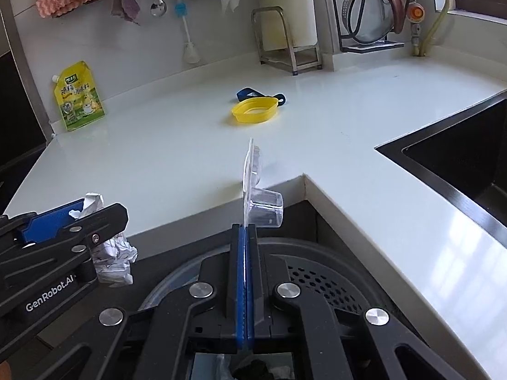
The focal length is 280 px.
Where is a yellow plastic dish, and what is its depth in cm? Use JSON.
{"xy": [243, 113], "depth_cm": 43.8}
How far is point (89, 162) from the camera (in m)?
0.462
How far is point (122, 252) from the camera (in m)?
0.170
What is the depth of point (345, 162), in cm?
30.0
